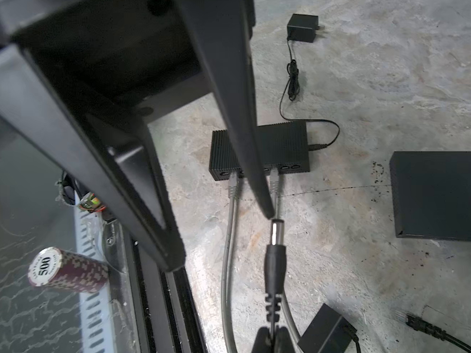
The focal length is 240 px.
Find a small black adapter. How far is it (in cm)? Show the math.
Location: (303, 24)
Opposite edges: (287, 26), (318, 29)
Span in the image = sqrt((318 - 287)^2 + (29 - 26)^2) = 31 px
Physical span: about 5.6 cm
Distance = focal length * physical span / span in the image = 240 * 5.6 / 31 = 43.4 cm
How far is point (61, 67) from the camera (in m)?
0.081
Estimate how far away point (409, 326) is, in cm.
24.1
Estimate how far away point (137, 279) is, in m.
0.317
